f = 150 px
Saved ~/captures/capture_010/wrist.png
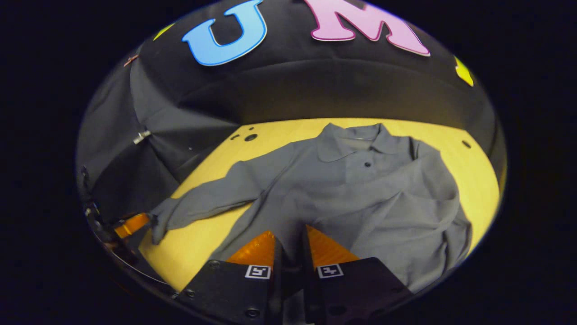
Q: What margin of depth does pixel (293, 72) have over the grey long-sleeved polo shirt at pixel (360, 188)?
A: 4.6 inches
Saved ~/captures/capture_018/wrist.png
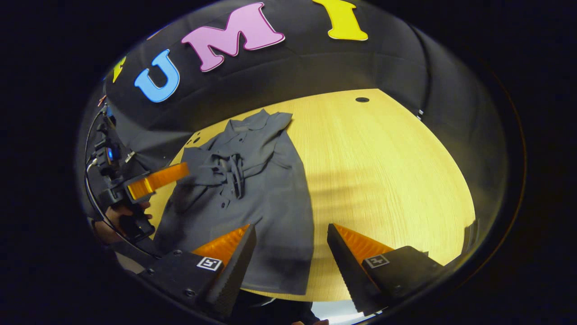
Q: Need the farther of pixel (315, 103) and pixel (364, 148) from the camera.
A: pixel (315, 103)
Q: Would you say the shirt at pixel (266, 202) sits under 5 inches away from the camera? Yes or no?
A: no
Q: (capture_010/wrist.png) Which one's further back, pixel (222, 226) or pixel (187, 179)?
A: pixel (187, 179)
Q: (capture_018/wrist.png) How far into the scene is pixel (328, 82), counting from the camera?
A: 20.5 inches
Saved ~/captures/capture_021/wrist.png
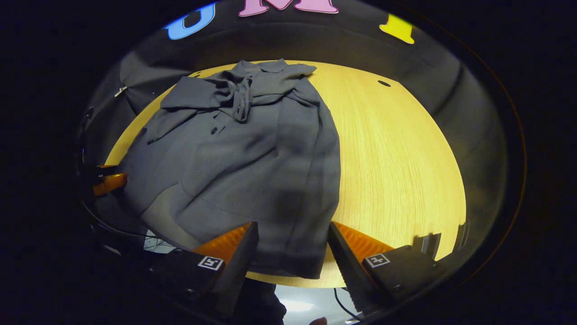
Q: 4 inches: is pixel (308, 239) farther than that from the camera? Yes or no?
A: yes
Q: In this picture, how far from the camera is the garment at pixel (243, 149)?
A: 7.2 inches
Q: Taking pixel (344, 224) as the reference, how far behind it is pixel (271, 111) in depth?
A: 4.0 inches
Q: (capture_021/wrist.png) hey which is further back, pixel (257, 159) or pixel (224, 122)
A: pixel (224, 122)
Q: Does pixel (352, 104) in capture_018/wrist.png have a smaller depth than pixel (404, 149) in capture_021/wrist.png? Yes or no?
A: no
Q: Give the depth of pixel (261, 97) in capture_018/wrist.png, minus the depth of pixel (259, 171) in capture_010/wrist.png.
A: 9.2 inches
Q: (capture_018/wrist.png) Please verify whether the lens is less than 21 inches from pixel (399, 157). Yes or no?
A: yes
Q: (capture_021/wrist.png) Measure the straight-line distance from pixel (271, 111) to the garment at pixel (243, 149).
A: 4.3 inches
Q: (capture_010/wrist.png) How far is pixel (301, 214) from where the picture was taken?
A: 9.0 inches
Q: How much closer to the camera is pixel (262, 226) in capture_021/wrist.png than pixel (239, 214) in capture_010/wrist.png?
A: 5.2 inches
